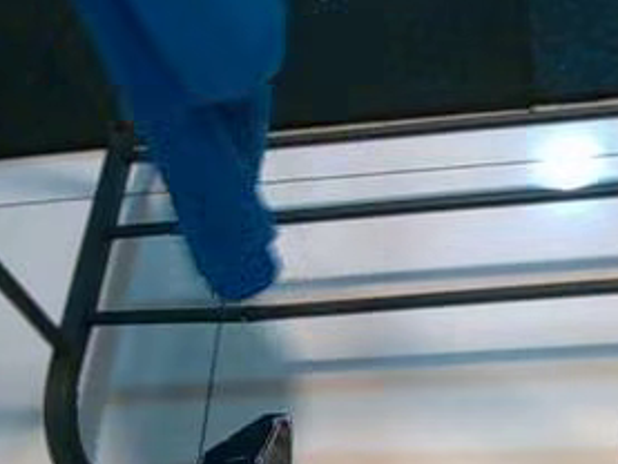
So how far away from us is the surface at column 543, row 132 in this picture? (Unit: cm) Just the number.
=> 108.4
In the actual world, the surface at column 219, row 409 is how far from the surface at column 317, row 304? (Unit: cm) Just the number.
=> 17.1
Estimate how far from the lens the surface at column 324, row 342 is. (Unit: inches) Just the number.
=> 38.1
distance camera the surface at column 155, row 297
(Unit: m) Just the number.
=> 1.049
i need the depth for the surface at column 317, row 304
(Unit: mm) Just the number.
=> 880
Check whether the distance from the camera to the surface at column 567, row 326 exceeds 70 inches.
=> no
